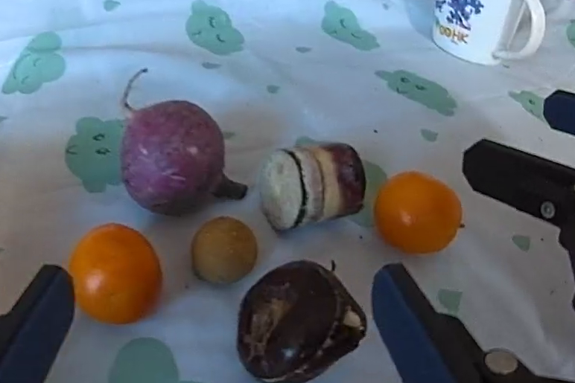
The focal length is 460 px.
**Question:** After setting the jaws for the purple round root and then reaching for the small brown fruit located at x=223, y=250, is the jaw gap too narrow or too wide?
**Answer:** too wide

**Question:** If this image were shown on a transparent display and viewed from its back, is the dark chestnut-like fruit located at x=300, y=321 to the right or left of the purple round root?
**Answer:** left

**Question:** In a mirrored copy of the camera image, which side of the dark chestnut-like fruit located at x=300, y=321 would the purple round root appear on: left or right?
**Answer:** right

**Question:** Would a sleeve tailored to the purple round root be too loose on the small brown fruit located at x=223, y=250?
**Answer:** yes

